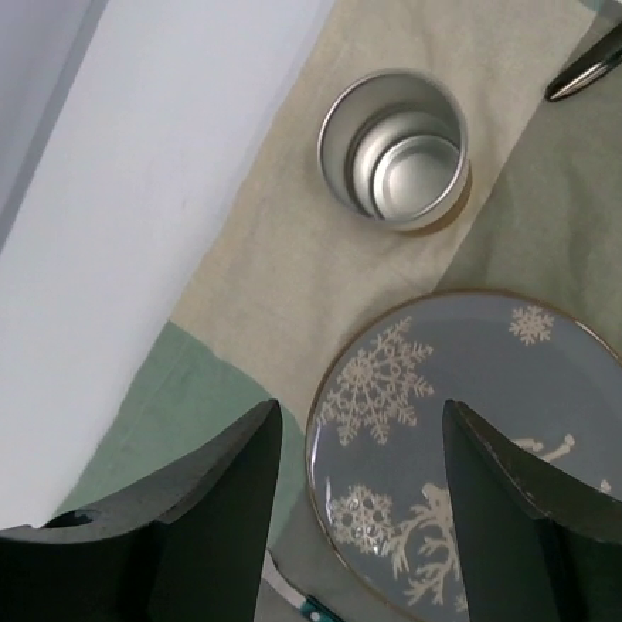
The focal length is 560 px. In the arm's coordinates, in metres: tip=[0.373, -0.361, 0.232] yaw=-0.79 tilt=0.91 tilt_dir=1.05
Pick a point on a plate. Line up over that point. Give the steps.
Plate: at (502, 353)
Spot straight below the gripper: (473, 370)
Offset right in the picture ~ 0.018 m
Offset up in the picture ~ 0.011 m
Picture right, in the arm's axes = (cos(yaw), sin(yaw)) = (cos(-0.79), sin(-0.79)) = (0.704, -0.710)
Picture up, in the arm's axes = (-sin(yaw), cos(yaw)) = (0.710, 0.704)
Move = offset right * picture right + offset up * picture up = 0.018 * (0.704, -0.710) + 0.011 * (0.710, 0.704) = (0.020, -0.005) m
Target = tip + move = (0.373, -0.361) + (0.020, -0.005) = (0.393, -0.366) m
Length of the move = sqrt(0.020**2 + (-0.005)**2) = 0.021 m
Lined up before moving (within 0.02 m)? 0.021 >= 0.02, so no
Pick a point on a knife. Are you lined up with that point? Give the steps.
Knife: at (308, 605)
Spot straight below the gripper: (473, 370)
Offset right in the picture ~ -0.115 m
Offset up in the picture ~ -0.166 m
Picture right, in the arm's axes = (cos(yaw), sin(yaw)) = (cos(-0.79), sin(-0.79)) = (0.704, -0.710)
Picture up, in the arm's axes = (-sin(yaw), cos(yaw)) = (0.710, 0.704)
Move = offset right * picture right + offset up * picture up = -0.115 * (0.704, -0.710) + (-0.166) * (0.710, 0.704) = (-0.199, -0.035) m
Target = tip + move = (0.373, -0.361) + (-0.199, -0.035) = (0.174, -0.396) m
Length of the move = sqrt((-0.199)**2 + (-0.035)**2) = 0.202 m
Lined up (within 0.02 m)? 0.202 >= 0.02, so no
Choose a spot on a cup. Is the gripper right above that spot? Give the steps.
Cup: at (393, 135)
Spot straight below the gripper: (473, 370)
Offset right in the picture ~ -0.046 m
Offset up in the picture ~ 0.144 m
Picture right, in the arm's axes = (cos(yaw), sin(yaw)) = (cos(-0.79), sin(-0.79)) = (0.704, -0.710)
Picture up, in the arm's axes = (-sin(yaw), cos(yaw)) = (0.710, 0.704)
Move = offset right * picture right + offset up * picture up = -0.046 * (0.704, -0.710) + 0.144 * (0.710, 0.704) = (0.070, 0.134) m
Target = tip + move = (0.373, -0.361) + (0.070, 0.134) = (0.443, -0.227) m
Length of the move = sqrt(0.070**2 + 0.134**2) = 0.151 m
Lined up (within 0.02 m)? 0.151 >= 0.02, so no
